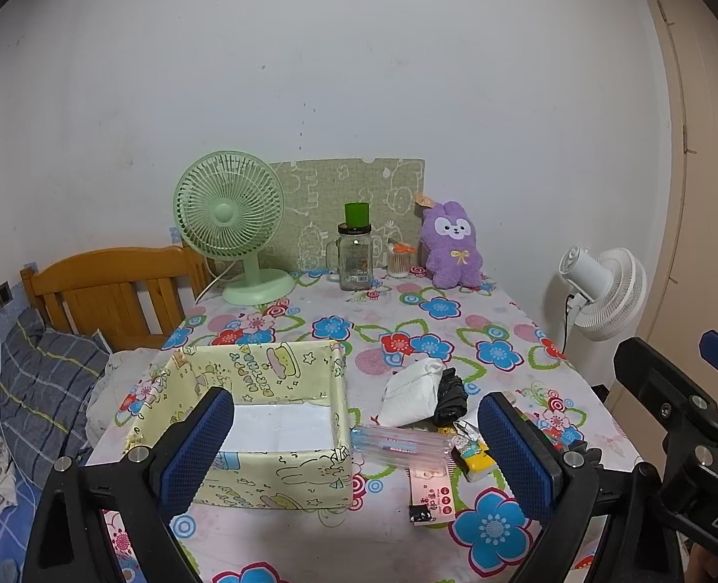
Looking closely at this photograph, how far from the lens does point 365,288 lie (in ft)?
2.234

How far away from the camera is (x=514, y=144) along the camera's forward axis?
0.687 meters

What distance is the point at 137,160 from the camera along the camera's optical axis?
0.630m

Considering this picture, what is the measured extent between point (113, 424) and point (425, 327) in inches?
20.94

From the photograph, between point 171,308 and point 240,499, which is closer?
point 240,499

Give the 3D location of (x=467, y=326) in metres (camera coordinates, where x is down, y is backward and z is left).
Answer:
(0.062, -0.532, -0.197)

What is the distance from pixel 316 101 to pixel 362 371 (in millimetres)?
609

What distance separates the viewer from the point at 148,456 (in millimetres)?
61

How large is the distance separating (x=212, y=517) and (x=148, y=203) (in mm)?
796

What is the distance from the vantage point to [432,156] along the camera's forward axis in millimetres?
700

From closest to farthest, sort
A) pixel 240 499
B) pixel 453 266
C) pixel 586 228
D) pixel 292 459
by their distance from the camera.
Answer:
pixel 292 459 < pixel 240 499 < pixel 453 266 < pixel 586 228

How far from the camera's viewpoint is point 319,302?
2.074ft

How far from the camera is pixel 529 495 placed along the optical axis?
62 mm

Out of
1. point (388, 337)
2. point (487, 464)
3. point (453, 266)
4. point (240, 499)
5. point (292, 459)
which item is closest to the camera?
point (292, 459)

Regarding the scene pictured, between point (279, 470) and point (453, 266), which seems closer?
point (279, 470)

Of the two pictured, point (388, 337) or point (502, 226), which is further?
point (502, 226)

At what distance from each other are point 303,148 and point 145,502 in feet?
2.458

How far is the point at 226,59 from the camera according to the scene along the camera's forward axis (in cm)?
55.2

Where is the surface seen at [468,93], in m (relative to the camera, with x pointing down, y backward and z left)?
(-0.503, -0.628, -0.276)

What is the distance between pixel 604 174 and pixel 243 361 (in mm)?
1107

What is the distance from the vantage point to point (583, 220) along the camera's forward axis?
77.7cm

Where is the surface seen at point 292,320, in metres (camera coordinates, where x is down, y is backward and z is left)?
(0.054, -0.572, 0.126)

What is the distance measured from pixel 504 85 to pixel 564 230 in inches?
18.40
